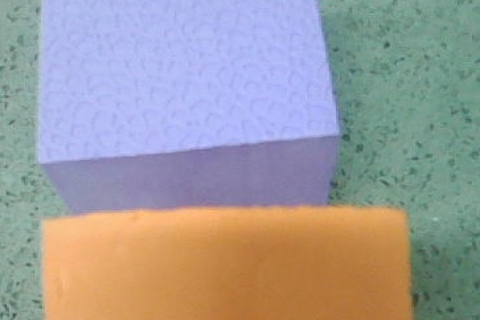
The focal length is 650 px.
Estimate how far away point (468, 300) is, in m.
0.173
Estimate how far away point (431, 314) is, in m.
0.172
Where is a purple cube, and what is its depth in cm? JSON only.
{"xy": [185, 97], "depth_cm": 13.2}
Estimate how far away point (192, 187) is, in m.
0.141
